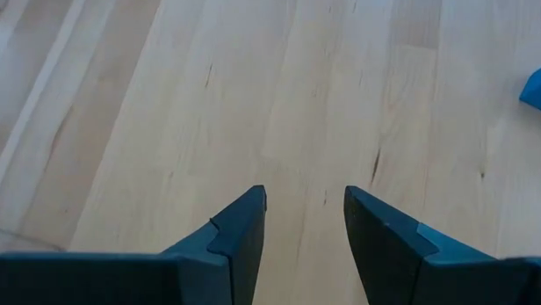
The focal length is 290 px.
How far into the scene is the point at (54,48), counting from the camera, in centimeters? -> Looks like 29.0 centimeters.
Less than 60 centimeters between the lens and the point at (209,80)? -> Yes.
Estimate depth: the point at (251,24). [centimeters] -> Depth: 28.6 centimeters.
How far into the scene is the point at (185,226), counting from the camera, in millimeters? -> Roughly 238 millimeters.
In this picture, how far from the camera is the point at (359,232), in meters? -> 0.087 meters.
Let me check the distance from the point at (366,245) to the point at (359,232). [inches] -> Approximately 0.2 inches.
